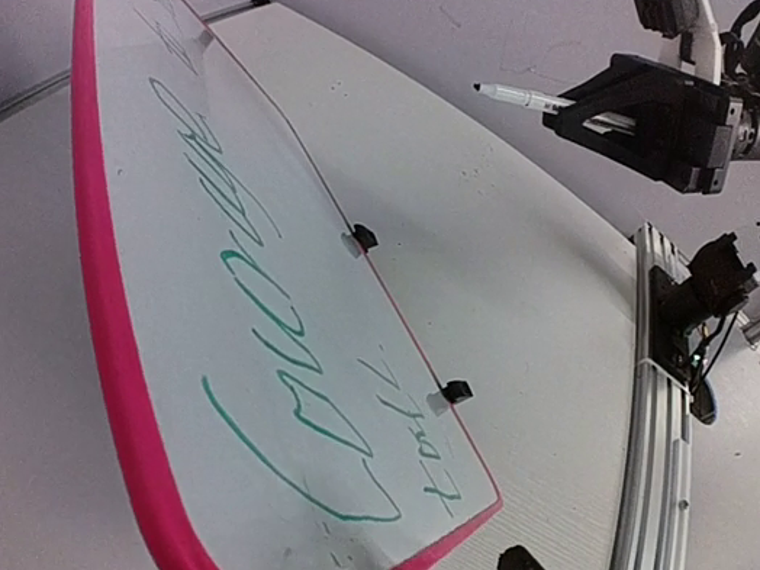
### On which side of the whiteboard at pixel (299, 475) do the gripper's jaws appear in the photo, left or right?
right

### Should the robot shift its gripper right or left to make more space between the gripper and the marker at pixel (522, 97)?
left

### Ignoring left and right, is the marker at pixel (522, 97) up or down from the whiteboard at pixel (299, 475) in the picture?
up

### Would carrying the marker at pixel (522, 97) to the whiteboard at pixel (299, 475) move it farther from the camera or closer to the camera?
closer

